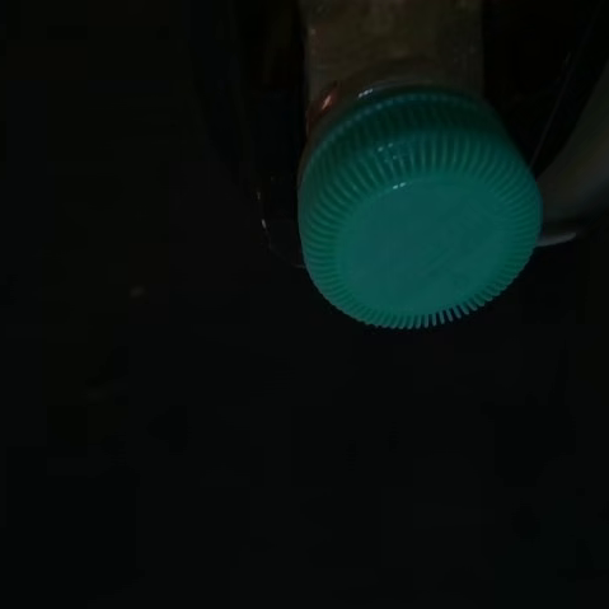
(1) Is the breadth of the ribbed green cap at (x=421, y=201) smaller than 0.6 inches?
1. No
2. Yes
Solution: 1. No
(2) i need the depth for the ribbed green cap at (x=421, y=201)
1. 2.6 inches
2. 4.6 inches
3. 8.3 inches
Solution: 1. 2.6 inches
